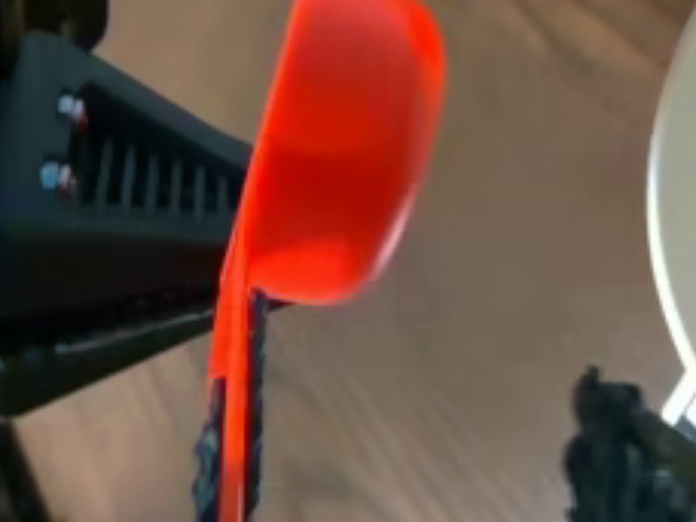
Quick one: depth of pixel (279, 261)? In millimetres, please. About 161 mm.
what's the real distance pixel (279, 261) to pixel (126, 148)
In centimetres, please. It's about 5 cm.
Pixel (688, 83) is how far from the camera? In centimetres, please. That's 23 cm.
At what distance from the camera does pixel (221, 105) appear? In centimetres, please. Looks like 53 cm.
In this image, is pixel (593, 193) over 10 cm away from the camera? yes
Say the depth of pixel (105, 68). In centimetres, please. Maybe 19 cm.
